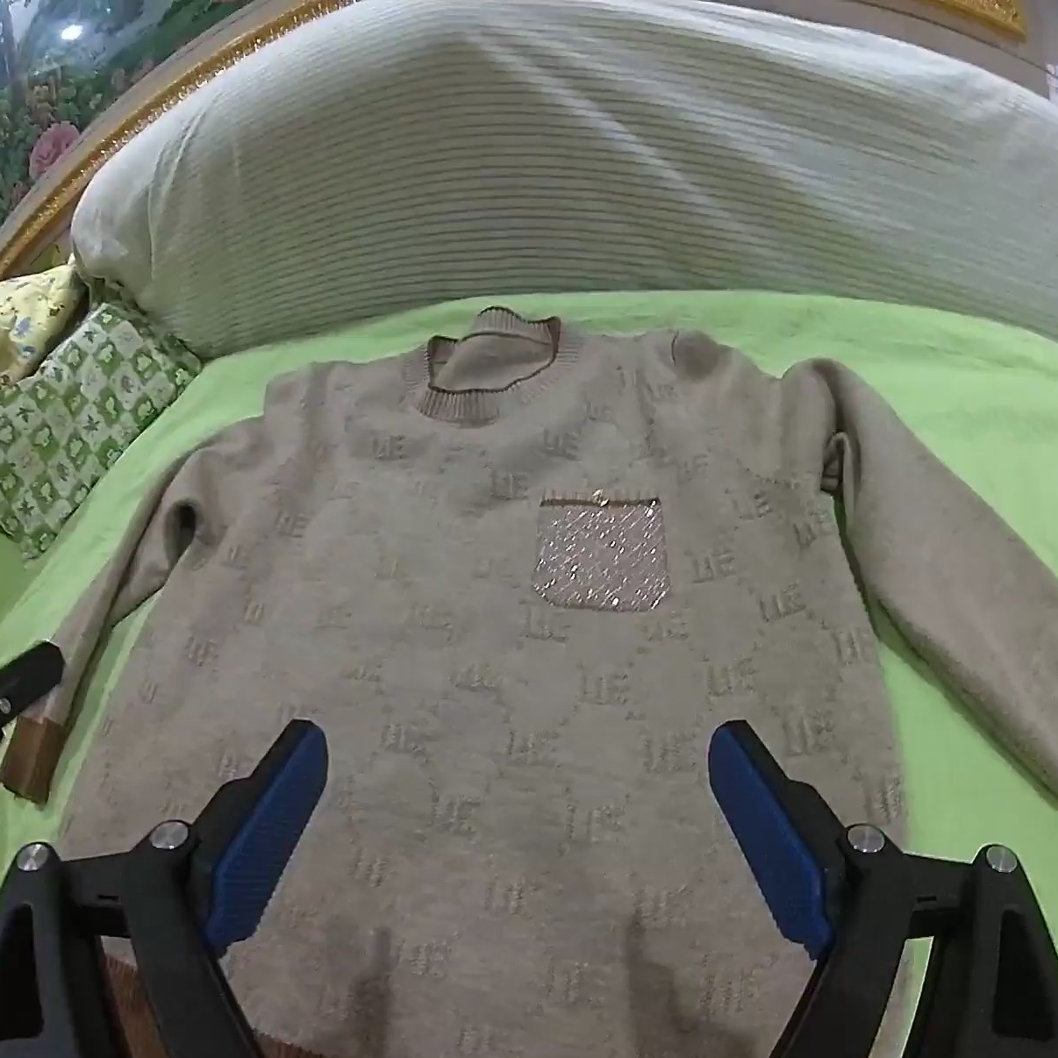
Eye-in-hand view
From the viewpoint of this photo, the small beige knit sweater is 25.6cm away.
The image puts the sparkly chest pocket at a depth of 27.1cm.
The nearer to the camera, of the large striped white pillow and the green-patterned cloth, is the large striped white pillow.
